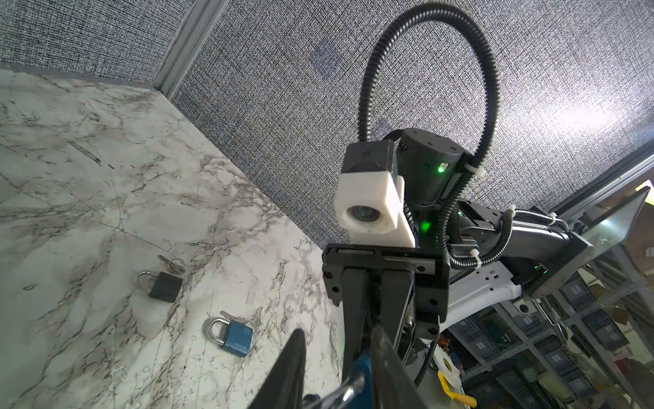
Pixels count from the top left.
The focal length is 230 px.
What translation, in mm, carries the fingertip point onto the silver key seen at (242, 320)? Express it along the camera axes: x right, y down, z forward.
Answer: (-144, 107, 254)
